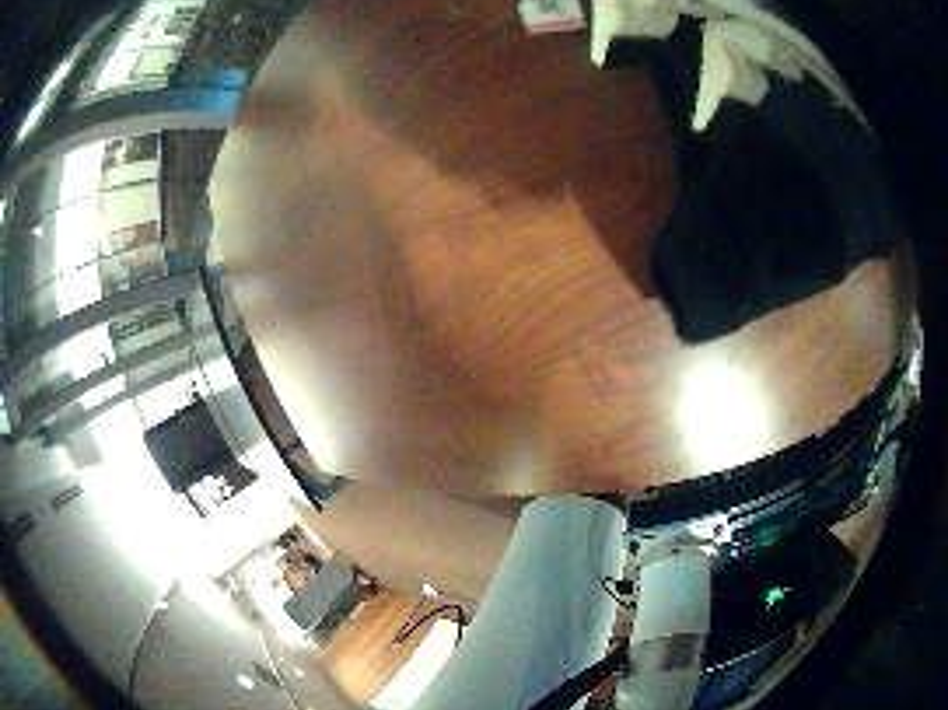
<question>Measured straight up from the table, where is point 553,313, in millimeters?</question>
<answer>About 0 millimetres.</answer>
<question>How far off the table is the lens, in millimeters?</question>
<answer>About 155 millimetres.</answer>
